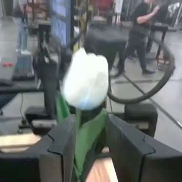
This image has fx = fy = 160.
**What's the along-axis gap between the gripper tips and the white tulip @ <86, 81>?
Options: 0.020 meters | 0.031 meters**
0.031 meters

